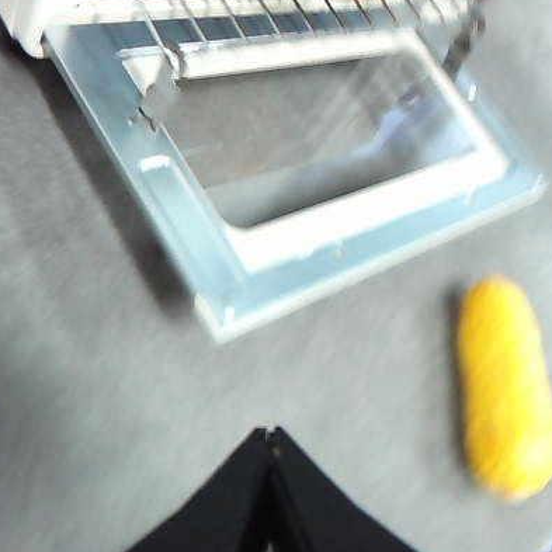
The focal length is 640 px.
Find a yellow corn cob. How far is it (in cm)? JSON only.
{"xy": [514, 438], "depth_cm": 34.1}
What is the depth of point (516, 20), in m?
0.62
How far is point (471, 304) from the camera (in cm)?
39.8
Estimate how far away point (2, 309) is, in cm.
27.0
